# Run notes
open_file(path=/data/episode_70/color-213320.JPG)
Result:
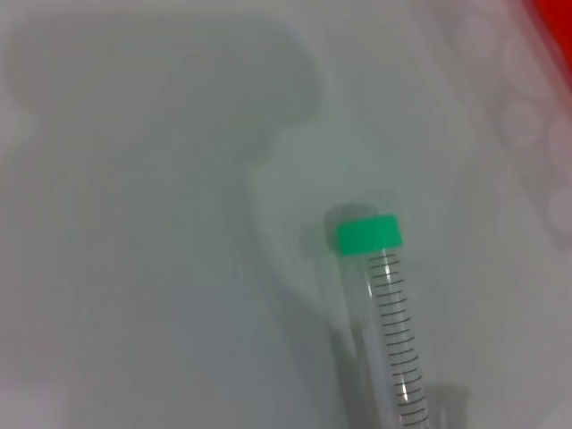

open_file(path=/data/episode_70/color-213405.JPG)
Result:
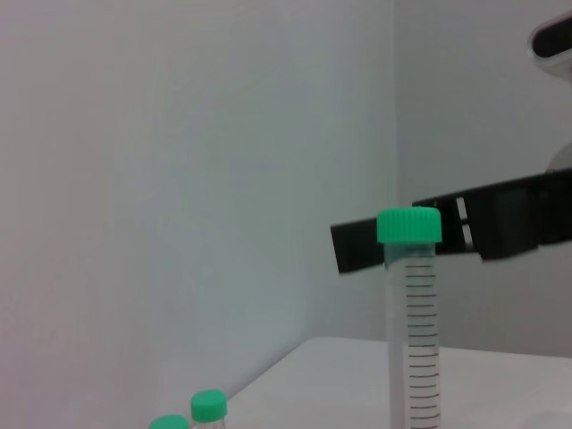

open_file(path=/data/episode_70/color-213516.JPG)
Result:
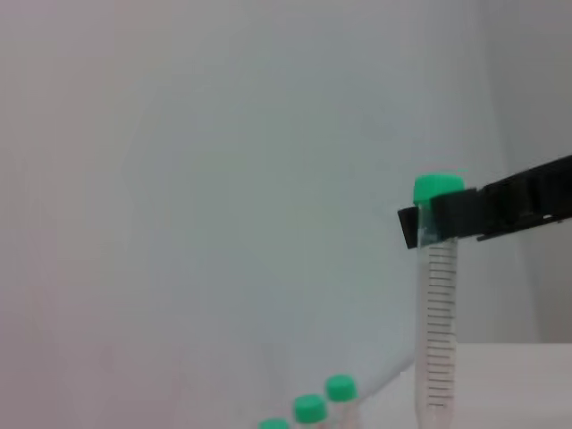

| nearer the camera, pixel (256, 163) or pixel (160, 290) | Pixel (160, 290) |
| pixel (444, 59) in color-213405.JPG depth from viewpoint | 92.1 centimetres |
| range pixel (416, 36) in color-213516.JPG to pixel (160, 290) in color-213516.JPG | 54.9 centimetres |
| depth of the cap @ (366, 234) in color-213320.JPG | 17.6 centimetres |
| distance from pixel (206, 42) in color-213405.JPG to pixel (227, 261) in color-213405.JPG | 22.2 centimetres |
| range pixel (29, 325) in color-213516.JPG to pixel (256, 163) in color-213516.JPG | 25.2 centimetres |
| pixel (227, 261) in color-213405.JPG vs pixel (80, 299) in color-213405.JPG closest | Pixel (80, 299) in color-213405.JPG |
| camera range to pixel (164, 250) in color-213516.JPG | 45.0 centimetres |
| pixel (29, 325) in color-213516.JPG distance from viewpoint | 37.1 centimetres |
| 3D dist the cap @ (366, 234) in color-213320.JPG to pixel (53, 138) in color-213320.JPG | 10.8 centimetres |
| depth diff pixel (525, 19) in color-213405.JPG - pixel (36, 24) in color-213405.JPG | 47.6 centimetres |
